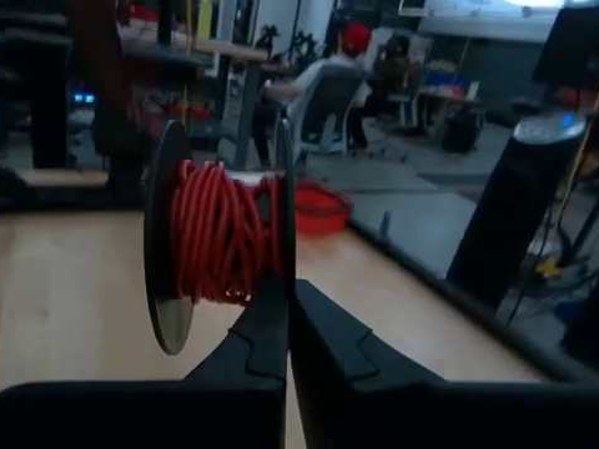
1. Is the wound red coil narrow enough for fingers limited to a 50 millimetres opening? Answer yes or no.
Yes.
2. In which horizontal direction must the spool be translated to be centred in the frame?
Right.
3. For the spool to reach the wound red coil, which vertical direction in the image does it need to move?
Up.
